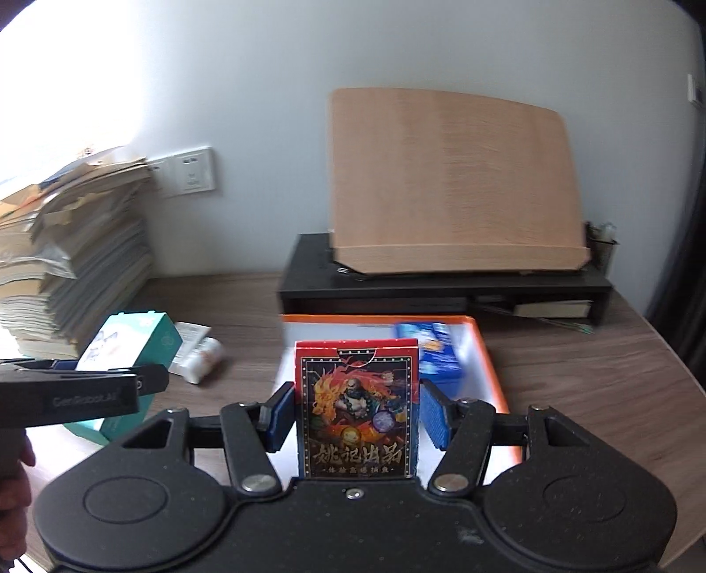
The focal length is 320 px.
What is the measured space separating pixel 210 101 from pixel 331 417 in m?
0.578

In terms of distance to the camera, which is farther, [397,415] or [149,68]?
[149,68]

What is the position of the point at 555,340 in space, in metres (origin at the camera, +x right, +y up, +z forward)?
(0.293, -0.046, 0.413)

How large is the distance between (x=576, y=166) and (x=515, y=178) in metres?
0.236

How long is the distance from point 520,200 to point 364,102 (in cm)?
26.7

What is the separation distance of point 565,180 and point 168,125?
69.6 centimetres

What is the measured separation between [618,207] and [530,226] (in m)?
0.367

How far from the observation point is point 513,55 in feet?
1.313

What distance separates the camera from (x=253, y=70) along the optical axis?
1.411 feet

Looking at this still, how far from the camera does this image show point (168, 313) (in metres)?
0.506

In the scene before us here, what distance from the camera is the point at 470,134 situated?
1.350 ft

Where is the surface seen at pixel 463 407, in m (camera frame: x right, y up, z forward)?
(0.034, -0.031, 0.095)

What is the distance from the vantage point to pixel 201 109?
18.12 inches

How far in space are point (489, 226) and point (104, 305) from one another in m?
0.627

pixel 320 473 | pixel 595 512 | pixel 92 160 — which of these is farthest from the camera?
pixel 92 160

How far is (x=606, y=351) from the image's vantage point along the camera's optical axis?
38.2 centimetres

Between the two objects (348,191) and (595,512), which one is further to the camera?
(348,191)

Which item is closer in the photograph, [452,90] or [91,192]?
[91,192]

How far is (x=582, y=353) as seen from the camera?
38.5cm

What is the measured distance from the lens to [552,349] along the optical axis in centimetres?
39.9

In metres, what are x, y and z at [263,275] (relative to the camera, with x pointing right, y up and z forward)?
(-0.171, 0.063, 0.604)

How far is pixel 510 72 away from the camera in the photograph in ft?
1.374

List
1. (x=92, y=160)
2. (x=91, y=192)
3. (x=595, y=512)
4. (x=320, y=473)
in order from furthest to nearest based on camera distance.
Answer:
(x=92, y=160)
(x=91, y=192)
(x=320, y=473)
(x=595, y=512)
